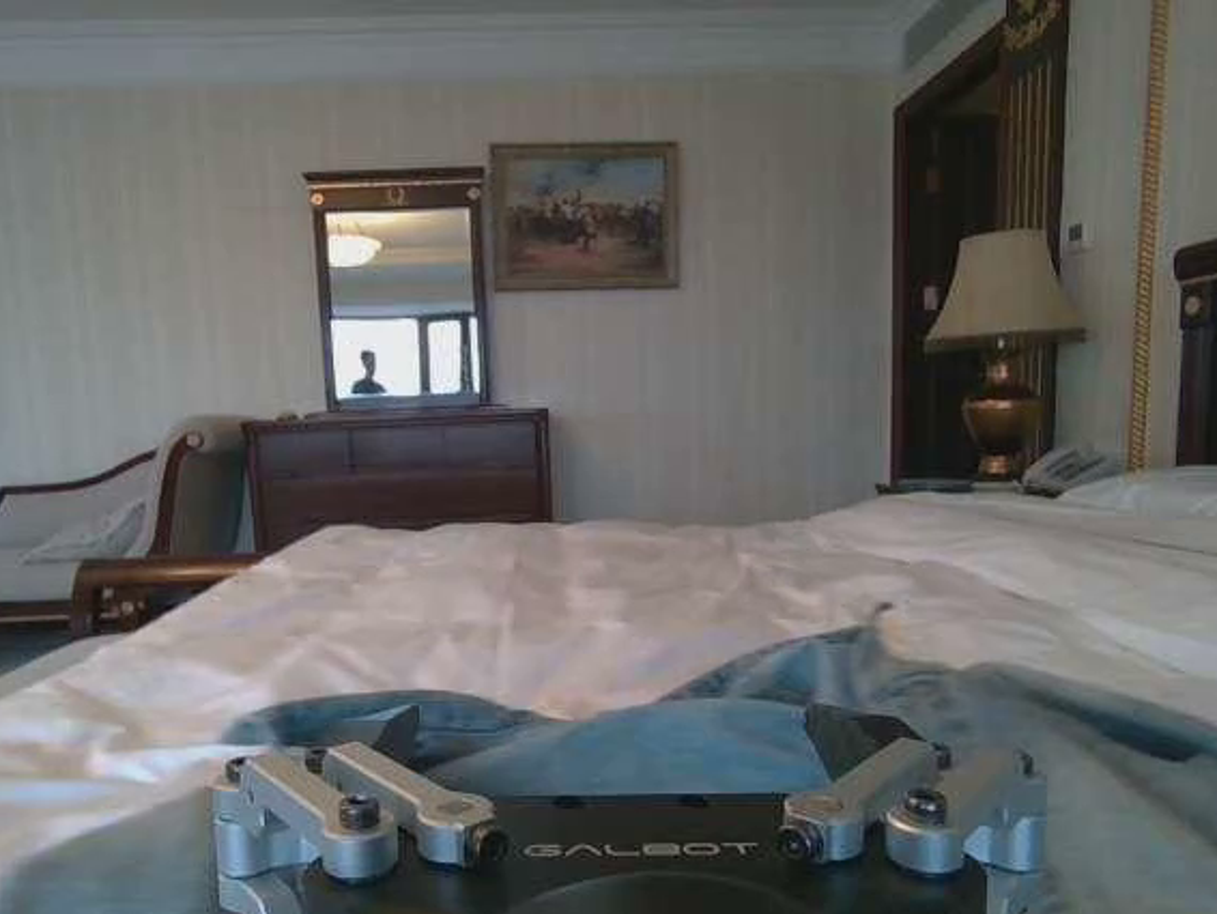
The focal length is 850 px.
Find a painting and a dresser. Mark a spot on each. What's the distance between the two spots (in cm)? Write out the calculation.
Painting: at (581, 209), depth ≈ 362.9 cm
Dresser: at (428, 467), depth ≈ 326.0 cm
Offset in the image plane ≈ 127.7 cm
Depth offset = 362.9 − 326.0 = 36.9 cm
Total distance = √(offset in the image plane² + depth offset²) = √(127.7² + 36.9²) = 132.9 cm
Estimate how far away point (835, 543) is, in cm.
156.1
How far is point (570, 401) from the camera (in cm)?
374.0
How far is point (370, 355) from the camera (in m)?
3.63
